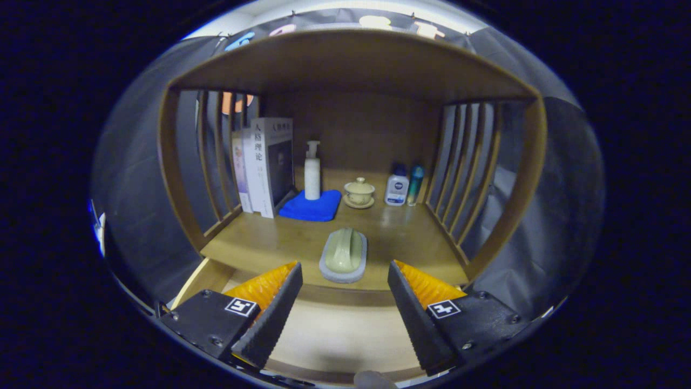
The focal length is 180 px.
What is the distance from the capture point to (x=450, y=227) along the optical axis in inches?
14.49

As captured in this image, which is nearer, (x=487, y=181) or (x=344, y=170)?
(x=487, y=181)

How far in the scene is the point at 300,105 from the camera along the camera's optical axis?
0.432 meters

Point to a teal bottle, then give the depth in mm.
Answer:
(415,183), 511 mm

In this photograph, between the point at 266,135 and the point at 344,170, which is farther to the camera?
the point at 344,170

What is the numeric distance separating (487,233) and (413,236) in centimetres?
63.0

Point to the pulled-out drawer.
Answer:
(334, 335)

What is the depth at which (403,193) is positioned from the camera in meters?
0.511

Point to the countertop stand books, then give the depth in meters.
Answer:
(268, 165), 0.367 meters

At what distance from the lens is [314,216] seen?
1.408ft

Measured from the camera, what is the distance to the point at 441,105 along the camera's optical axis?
383 mm

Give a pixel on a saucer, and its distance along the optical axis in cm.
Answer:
(359, 206), 49.7 cm

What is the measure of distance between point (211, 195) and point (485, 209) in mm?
1095

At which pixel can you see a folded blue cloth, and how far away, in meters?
[310,207], 0.455 meters

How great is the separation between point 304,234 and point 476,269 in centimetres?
36.2

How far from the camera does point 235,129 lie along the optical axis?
33.2 cm

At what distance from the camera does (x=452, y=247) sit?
33.6cm

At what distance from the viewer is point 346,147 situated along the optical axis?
1.617 feet

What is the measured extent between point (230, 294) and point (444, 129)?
22.03 inches

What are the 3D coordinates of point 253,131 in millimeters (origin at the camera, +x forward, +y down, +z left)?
(318, -177, 210)

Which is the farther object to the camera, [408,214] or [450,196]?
[408,214]

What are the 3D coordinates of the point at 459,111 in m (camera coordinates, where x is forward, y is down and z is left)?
(0.308, -0.249, -0.264)

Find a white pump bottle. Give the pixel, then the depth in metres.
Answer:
[311, 170], 0.482 metres
